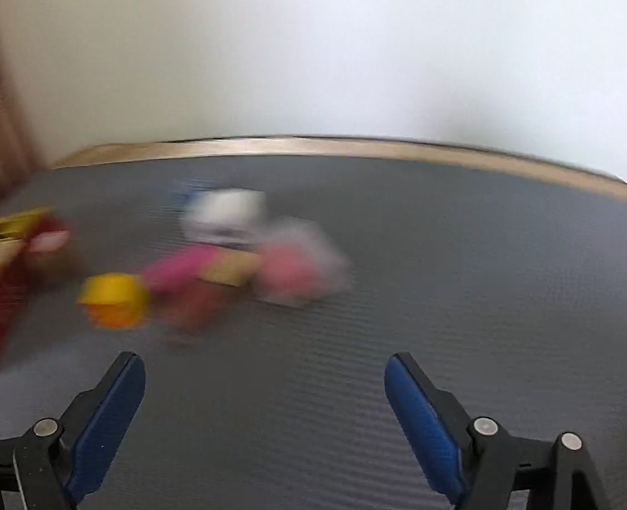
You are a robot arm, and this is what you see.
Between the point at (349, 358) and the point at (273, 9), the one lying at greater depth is the point at (273, 9).
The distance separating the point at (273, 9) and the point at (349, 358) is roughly 465 mm.
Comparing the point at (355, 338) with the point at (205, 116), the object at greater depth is the point at (205, 116).
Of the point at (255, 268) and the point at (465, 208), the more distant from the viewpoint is the point at (465, 208).
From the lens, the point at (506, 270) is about 245 mm away.
